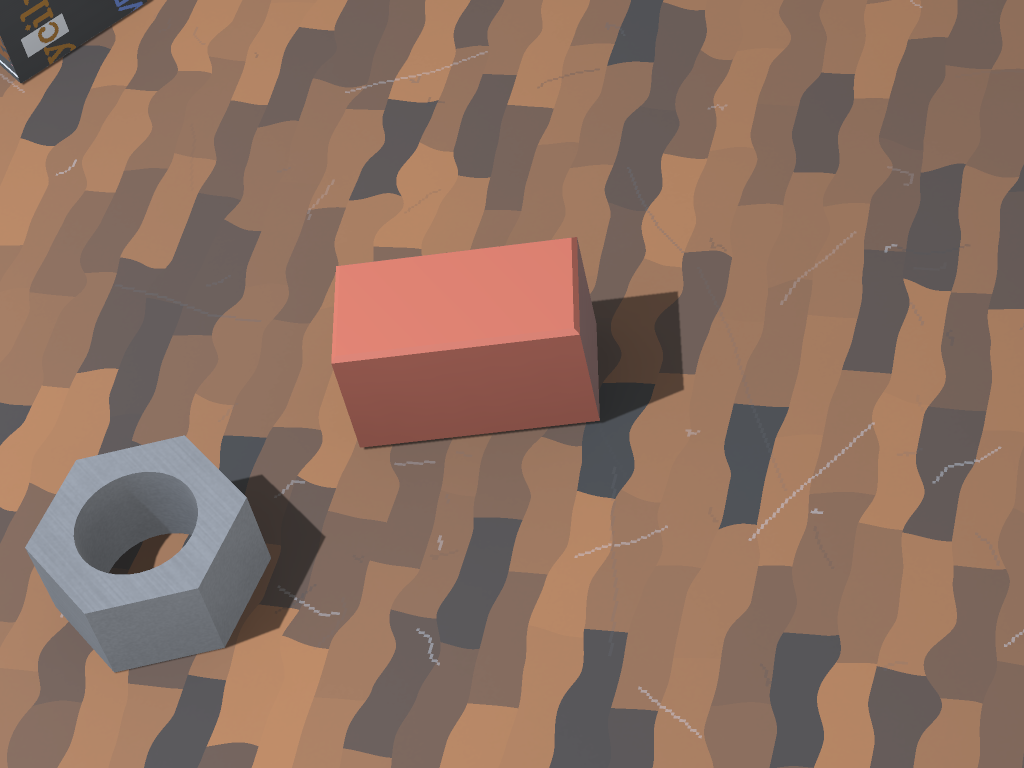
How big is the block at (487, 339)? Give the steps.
True span ≈ 5.5 cm
Opposite edges: (332, 357), (596, 327)
Span in pixels = sqrt((596 - 332)^2 + (357 - 327)^2) = 266 px
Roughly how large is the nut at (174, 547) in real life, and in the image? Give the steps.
True span ≈ 4.3 cm
Opposite edges: (41, 578), (259, 529)
Span in pixels = sqrt((259 - 41)^2 + (578 - 529)^2) = 223 px
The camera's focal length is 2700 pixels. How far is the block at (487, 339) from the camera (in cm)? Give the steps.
Depth = focal length * true span / span in pixels = 2700 * 5.5 / 266 = 55.8 cm
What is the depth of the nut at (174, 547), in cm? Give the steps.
Depth = focal length * true span / span in pixels = 2700 * 4.3 / 223 = 52.1 cm
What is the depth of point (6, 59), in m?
0.640
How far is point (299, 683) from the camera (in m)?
0.519
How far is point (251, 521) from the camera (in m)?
0.528
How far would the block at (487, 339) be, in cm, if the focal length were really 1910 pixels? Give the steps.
Depth = focal length * true span / span in pixels = 1910 * 5.5 / 266 = 39.5 cm
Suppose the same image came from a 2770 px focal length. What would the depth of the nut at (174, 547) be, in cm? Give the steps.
Depth = focal length * true span / span in pixels = 2770 * 4.3 / 223 = 53.4 cm
